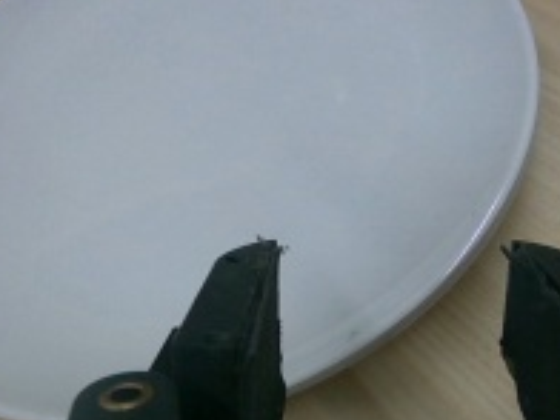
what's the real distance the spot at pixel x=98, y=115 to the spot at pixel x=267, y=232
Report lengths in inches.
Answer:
Roughly 3.3 inches in a straight line.
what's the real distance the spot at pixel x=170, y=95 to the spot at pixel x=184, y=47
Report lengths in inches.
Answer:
Roughly 0.9 inches in a straight line.
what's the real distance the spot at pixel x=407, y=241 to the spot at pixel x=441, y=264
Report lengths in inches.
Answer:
Roughly 0.8 inches in a straight line.
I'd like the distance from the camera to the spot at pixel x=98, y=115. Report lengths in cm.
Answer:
Somewhere near 22.2 centimetres.
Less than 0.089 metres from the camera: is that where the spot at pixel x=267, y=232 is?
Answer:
No.
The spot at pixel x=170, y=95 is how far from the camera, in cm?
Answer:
Its depth is about 22.1 centimetres.
